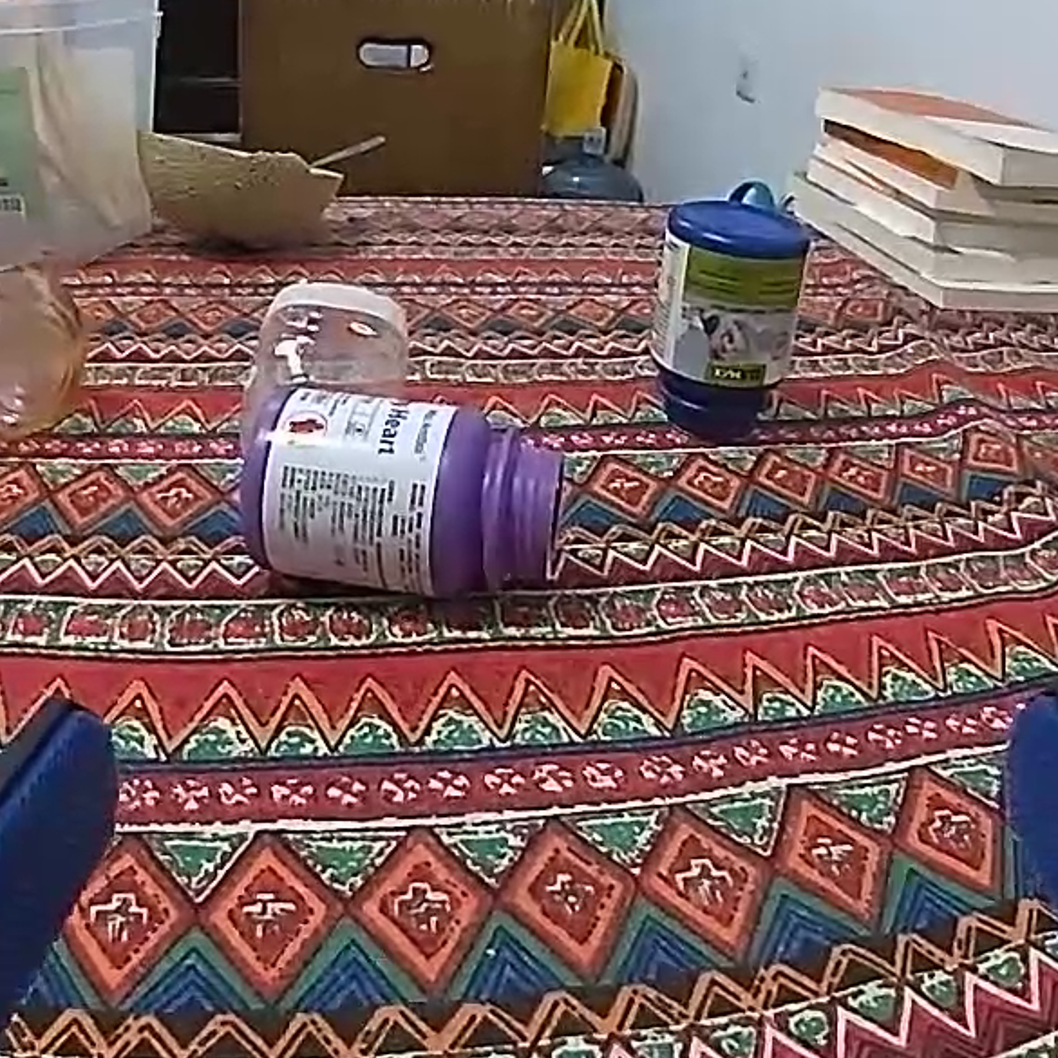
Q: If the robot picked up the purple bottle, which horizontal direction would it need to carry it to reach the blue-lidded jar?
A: right
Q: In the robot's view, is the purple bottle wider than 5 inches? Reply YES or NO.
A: NO
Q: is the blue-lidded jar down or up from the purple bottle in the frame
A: up
